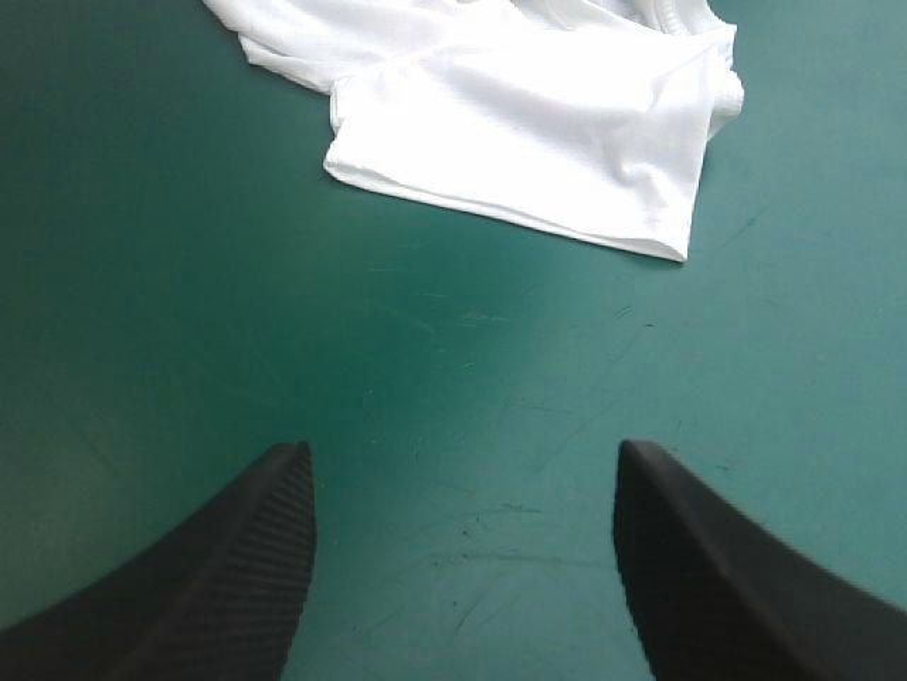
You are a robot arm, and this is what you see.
Prompt: Which is closest to the pincers, the T-shirt @ (553, 128) or the bare teal-green cover @ (214, 284)?
1) the T-shirt
2) the bare teal-green cover
Response: 2)

